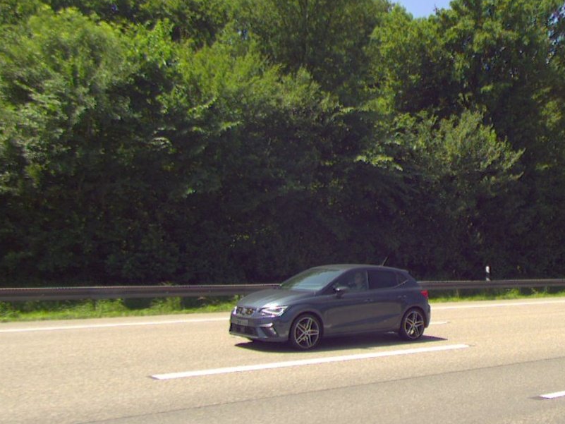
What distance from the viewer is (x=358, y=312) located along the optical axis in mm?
12449

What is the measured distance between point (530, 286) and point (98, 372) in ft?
97.3

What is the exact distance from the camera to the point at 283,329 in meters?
12.4

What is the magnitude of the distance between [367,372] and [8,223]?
658 inches

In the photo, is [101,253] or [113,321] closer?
[113,321]

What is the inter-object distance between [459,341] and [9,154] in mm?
16103

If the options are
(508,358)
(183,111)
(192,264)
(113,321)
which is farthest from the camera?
(192,264)

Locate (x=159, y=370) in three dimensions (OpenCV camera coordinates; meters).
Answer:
(-1.63, 2.06, 9.58)

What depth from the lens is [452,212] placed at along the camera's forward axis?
31894 millimetres

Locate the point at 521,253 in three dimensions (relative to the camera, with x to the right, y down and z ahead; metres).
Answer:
(13.24, 2.17, 37.42)

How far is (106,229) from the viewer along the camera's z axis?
2495 cm

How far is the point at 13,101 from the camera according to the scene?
27194 mm

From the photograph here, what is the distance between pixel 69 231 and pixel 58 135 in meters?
3.03

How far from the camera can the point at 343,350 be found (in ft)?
37.7

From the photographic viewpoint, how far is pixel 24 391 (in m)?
8.23

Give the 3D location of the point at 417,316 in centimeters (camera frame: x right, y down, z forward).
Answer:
(263, 194, 1328)

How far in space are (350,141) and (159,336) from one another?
18.8m

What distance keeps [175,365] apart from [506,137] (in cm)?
2892

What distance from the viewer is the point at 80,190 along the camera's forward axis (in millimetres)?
23583

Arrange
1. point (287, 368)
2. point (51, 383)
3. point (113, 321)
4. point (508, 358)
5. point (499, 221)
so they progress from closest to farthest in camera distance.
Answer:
point (51, 383) → point (287, 368) → point (508, 358) → point (113, 321) → point (499, 221)

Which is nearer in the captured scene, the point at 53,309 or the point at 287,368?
the point at 287,368

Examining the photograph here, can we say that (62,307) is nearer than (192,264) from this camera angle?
Yes

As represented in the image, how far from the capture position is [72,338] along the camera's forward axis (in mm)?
13532
